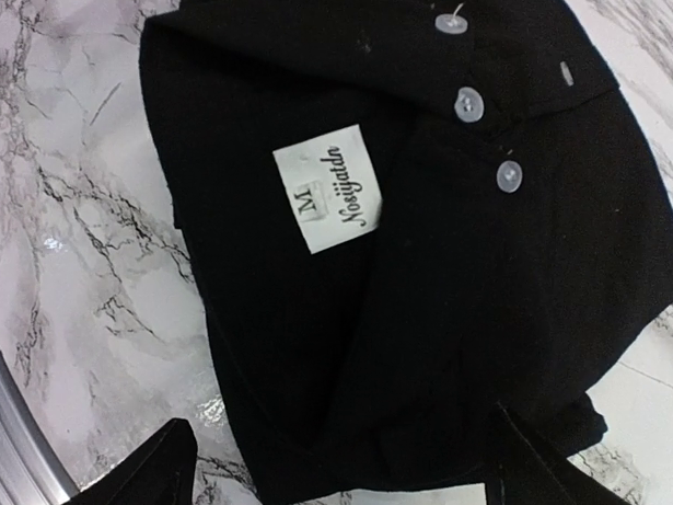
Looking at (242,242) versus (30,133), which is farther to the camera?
(30,133)

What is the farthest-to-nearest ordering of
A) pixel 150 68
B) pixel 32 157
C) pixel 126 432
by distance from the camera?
pixel 32 157 > pixel 126 432 > pixel 150 68

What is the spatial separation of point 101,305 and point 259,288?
0.093m

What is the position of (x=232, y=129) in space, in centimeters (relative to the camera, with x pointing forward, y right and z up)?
(10.2, -3.0, 3.5)

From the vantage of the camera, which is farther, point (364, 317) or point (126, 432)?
point (126, 432)

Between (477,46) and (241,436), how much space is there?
0.166 meters

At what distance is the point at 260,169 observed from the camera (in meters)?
0.103

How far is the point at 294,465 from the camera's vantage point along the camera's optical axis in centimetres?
12.6

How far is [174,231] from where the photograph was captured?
0.504ft

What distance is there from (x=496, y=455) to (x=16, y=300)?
0.214m

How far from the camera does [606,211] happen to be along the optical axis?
0.149 m

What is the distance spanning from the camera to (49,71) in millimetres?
168

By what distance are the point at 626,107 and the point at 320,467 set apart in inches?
9.32

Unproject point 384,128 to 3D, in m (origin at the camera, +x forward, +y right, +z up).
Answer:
(0.108, 0.014, 0.037)

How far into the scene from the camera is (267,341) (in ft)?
0.347

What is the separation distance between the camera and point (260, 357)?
0.106 metres

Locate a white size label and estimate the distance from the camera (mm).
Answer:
(327,187), 106 mm

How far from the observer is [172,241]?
0.153m
